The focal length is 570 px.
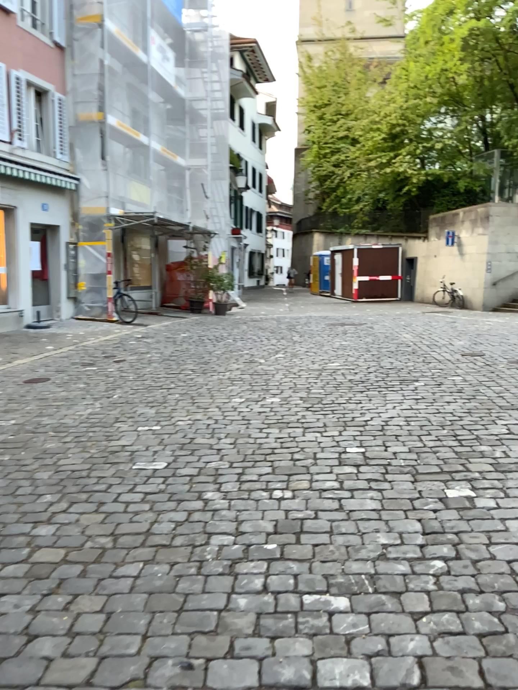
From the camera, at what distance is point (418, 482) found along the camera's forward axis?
3.33m

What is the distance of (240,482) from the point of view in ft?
11.4

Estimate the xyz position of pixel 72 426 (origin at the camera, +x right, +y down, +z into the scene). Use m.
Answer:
(-1.58, 0.70, 4.82)

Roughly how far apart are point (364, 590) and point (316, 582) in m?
0.20

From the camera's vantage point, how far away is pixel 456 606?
2.16m

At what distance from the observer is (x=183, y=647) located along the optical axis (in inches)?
78.9

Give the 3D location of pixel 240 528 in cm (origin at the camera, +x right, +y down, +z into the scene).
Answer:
(-10, 93, 287)

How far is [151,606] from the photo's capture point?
225 centimetres

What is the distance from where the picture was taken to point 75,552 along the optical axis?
8.89ft

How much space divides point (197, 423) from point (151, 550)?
7.02 feet

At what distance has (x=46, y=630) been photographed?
2146 mm

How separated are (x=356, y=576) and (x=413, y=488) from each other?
1003 millimetres

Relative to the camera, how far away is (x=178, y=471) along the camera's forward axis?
12.1ft

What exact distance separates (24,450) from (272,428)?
6.19 feet

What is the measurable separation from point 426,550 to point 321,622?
2.34 feet

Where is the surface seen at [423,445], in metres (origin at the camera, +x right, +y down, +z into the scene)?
(1.14, 0.71, 3.99)

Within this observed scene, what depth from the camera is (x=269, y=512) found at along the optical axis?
3041 mm
